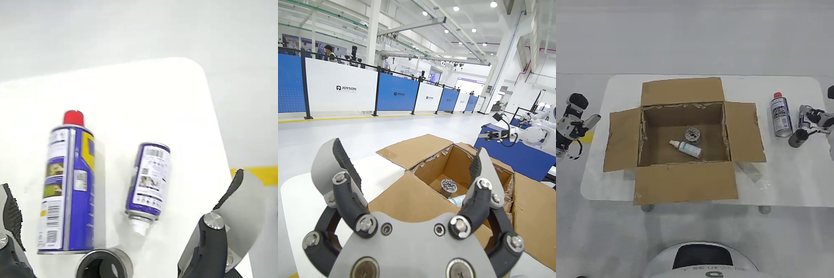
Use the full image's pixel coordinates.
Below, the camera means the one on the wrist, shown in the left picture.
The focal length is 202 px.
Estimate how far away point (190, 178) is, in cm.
27.6
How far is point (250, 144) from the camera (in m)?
0.969
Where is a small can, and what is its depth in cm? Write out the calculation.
Location: (149, 184)
Opposite edges: (138, 233), (157, 142)
Size in the image = √((157 − 138)² + (233 − 142)²) = 93 px
Real size ≈ 11.3 cm
Depth = focal length × real size / size in the image = 202 × 11.3 / 93 = 24.5 cm
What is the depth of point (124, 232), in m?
0.267
